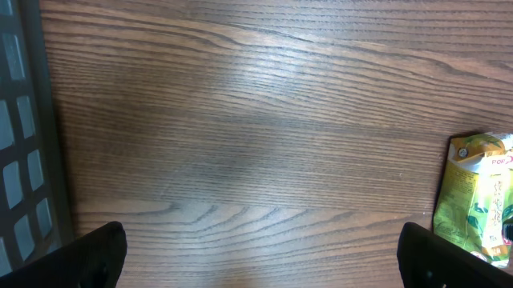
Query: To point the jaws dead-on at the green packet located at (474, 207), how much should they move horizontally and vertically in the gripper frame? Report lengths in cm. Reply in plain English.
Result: Move the gripper 21.4 centimetres to the right and 9.4 centimetres down.
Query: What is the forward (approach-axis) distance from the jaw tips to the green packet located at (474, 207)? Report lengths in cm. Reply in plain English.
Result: Roughly 13.0 centimetres ahead of the tips.
